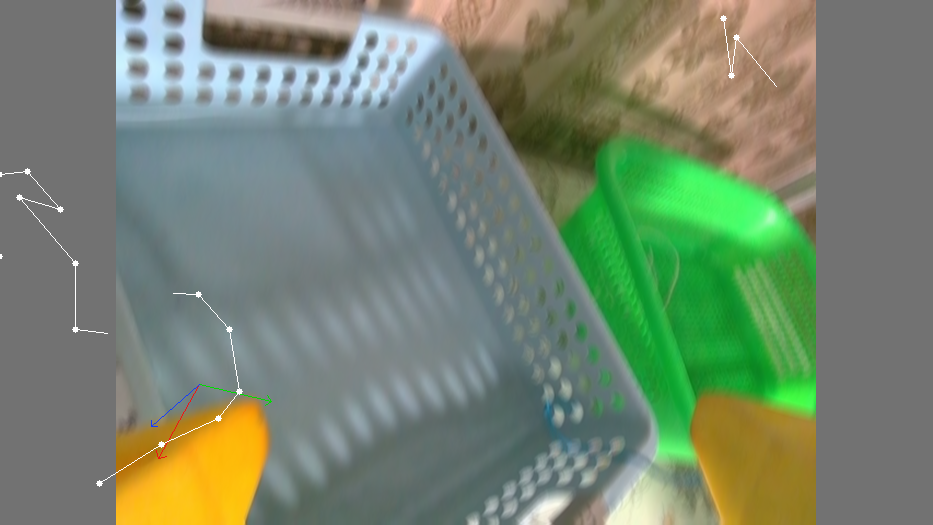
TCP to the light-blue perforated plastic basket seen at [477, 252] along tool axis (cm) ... 20.4
